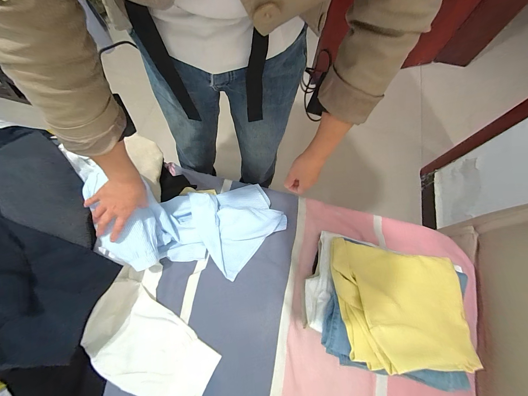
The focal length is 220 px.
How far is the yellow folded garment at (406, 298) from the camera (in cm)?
46.7
